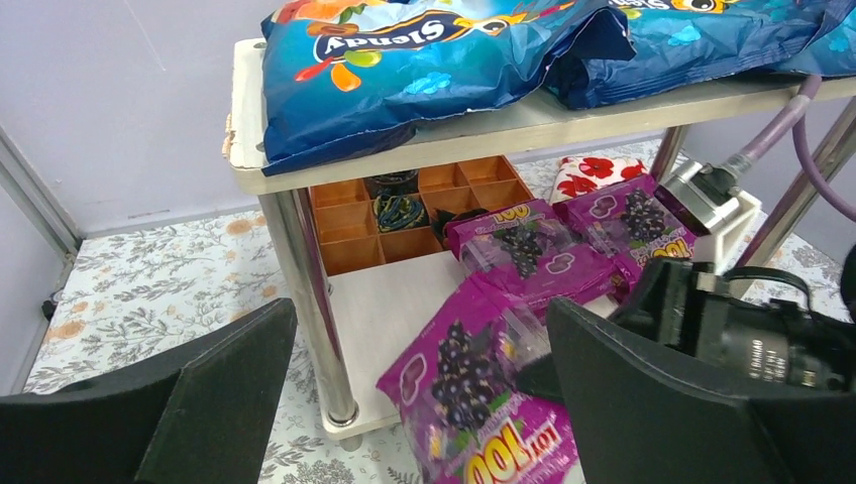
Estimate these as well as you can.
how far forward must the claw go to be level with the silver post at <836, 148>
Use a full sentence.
To be level with the silver post at <836, 148>, the gripper must still advance 21.9 centimeters.
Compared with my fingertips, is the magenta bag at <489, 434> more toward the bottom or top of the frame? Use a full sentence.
The magenta bag at <489, 434> is nearer the bottom of the frame than the fingertips.
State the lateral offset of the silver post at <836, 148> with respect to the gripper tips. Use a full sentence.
The TCP must translate sideways to align with the silver post at <836, 148>, by 34.9 centimeters to the right.
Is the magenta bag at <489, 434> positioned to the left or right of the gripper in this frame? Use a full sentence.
Horizontally, the magenta bag at <489, 434> is offset from the gripper to the right.
